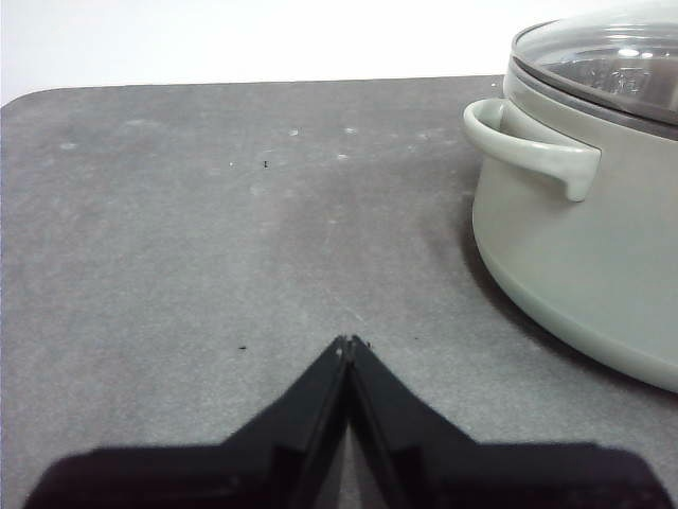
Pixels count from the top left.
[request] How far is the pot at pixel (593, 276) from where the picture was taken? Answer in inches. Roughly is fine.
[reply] 9
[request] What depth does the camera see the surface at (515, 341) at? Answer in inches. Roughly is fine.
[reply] 11
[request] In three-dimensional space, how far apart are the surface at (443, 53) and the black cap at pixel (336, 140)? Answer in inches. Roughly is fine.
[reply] black cap not found
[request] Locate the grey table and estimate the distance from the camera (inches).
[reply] (191, 244), 14 inches
